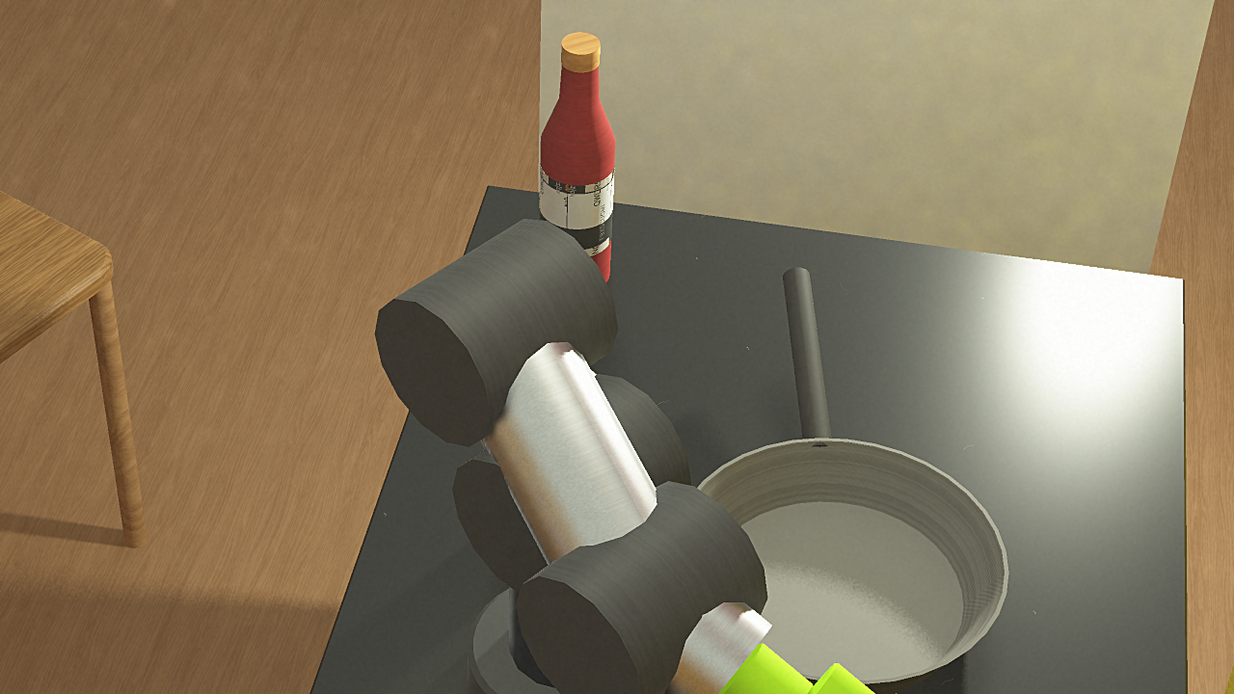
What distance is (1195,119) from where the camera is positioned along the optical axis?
3.760 m

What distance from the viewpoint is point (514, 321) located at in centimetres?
146.5

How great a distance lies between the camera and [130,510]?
2952mm

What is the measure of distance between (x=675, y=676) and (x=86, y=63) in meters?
2.586

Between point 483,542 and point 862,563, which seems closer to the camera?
point 483,542

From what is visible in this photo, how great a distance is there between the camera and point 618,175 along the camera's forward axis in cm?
242.4

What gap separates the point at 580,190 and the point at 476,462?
1.487 ft

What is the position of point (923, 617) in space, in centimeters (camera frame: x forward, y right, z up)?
(171.8, 22.1, -19.5)

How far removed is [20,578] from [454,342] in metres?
1.659

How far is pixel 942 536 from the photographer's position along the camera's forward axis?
69.60 inches

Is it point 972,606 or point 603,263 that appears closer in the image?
point 972,606

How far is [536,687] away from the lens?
5.305 ft

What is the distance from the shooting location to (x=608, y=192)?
75.72 inches

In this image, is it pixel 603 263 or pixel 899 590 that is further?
pixel 603 263

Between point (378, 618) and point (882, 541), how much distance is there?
0.378 metres

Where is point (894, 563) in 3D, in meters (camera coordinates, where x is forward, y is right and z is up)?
(1.757, 0.204, -0.159)

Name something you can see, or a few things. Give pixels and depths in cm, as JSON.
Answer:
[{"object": "pan", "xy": [860, 541], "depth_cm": 177.3}]

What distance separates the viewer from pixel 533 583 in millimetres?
1428
